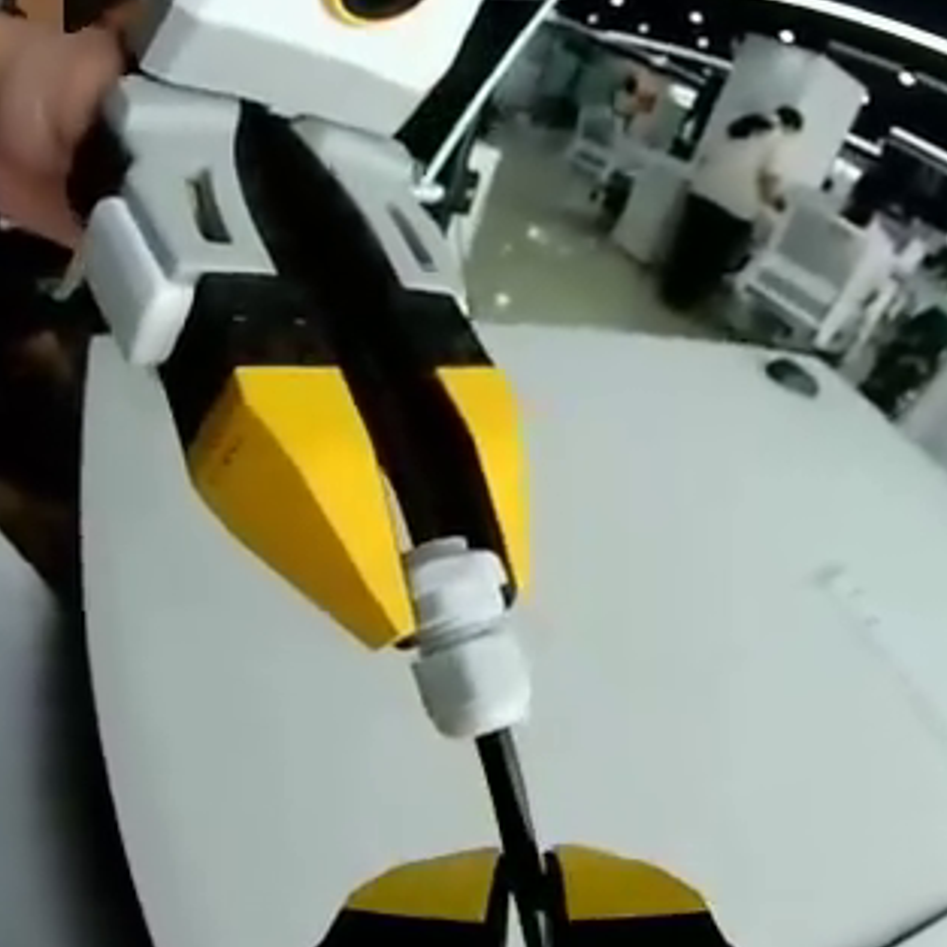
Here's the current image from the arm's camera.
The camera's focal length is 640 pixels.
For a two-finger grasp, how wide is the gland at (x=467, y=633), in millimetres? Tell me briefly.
The real-world width of the gland at (x=467, y=633) is close to 17 mm.

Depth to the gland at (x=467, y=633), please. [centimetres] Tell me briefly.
The distance from the camera to the gland at (x=467, y=633) is 10.4 cm.

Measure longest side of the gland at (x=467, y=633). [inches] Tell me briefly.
The estimate for the length of the gland at (x=467, y=633) is 1.3 in.

